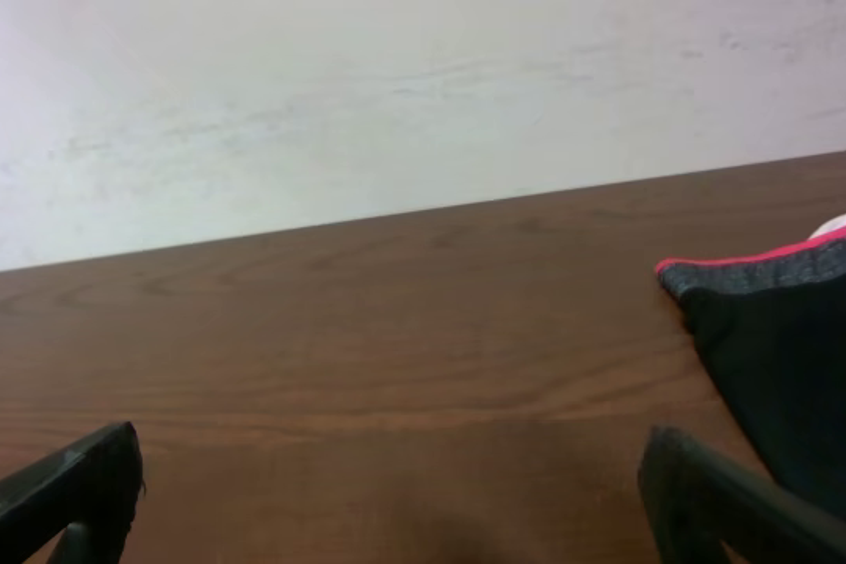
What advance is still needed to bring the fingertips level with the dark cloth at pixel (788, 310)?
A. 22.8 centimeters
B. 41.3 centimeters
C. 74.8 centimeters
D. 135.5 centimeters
A. 22.8 centimeters
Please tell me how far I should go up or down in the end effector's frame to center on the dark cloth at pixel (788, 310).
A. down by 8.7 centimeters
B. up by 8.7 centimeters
A. down by 8.7 centimeters
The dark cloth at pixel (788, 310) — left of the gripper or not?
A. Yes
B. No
B. No
